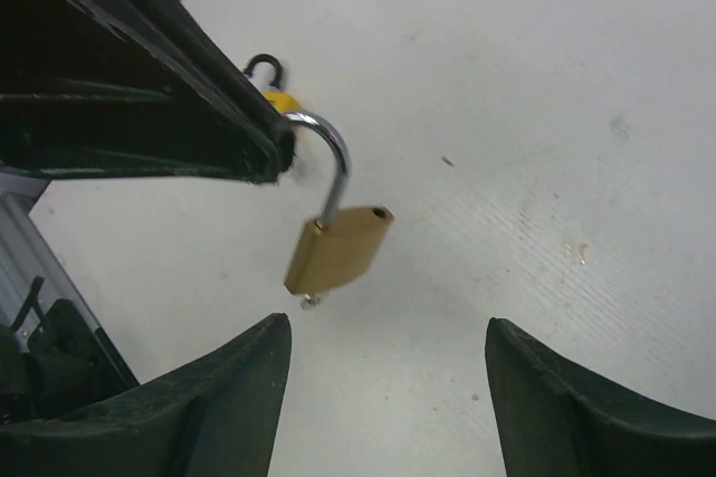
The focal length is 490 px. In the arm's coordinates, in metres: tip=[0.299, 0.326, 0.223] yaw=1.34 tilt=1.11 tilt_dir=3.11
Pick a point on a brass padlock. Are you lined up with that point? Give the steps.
Brass padlock: at (342, 235)
Going straight down, the gripper lands at: (503, 350)
Offset right in the image: about -0.020 m
Offset up in the image: about 0.033 m
Image right, in the arm's axes = (cos(yaw), sin(yaw)) = (cos(1.34), sin(1.34)) = (0.229, 0.973)
Image up, in the arm's axes = (-sin(yaw), cos(yaw)) = (-0.973, 0.229)
Move = offset right * image right + offset up * image up = -0.020 * (0.229, 0.973) + 0.033 * (-0.973, 0.229) = (-0.037, -0.012) m
Target = tip + move = (0.299, 0.326) + (-0.037, -0.012) = (0.262, 0.314) m
Distance to move = sqrt((-0.037)^2 + (-0.012)^2) = 0.039 m
Lined up (within 0.02 m)? 0.039 >= 0.02, so no
